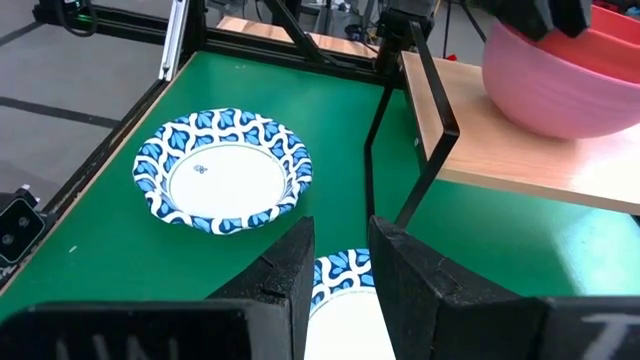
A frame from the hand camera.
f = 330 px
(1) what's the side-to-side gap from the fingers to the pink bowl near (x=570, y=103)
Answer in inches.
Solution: right 6.9
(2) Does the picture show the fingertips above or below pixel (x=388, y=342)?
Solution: above
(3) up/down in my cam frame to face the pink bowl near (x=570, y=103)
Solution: up
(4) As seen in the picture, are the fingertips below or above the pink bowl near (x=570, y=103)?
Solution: below
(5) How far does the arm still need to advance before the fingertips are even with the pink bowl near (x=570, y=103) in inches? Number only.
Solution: 5.8
